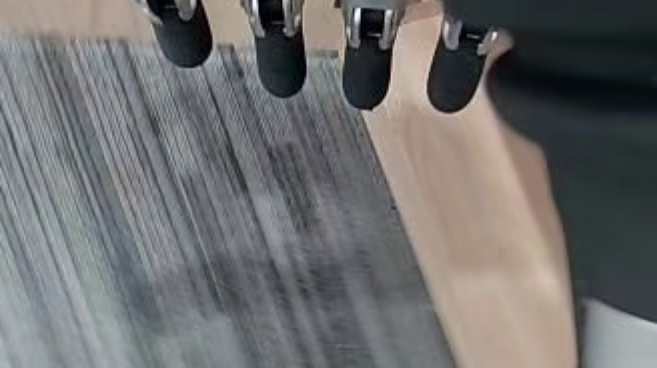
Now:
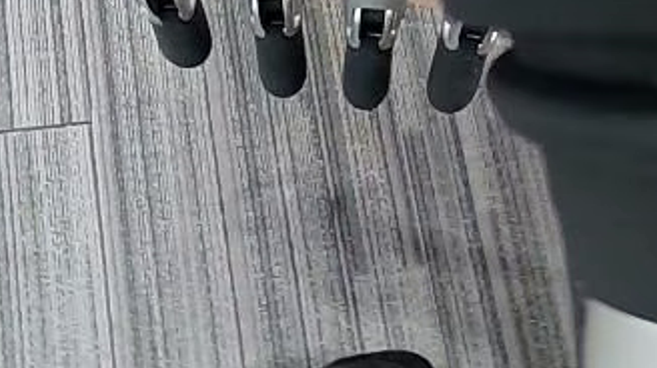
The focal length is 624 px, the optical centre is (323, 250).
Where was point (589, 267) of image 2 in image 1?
on the gripper
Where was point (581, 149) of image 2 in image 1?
on the gripper
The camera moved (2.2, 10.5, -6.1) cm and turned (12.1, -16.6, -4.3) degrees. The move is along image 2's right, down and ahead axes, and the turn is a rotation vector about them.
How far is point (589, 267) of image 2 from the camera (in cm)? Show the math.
Match in image 1: it moves with the camera, so can't triangulate
Depth ≈ 7.5 cm
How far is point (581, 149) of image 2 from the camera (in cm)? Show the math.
Match in image 1: it moves with the camera, so can't triangulate
Depth ≈ 6.5 cm
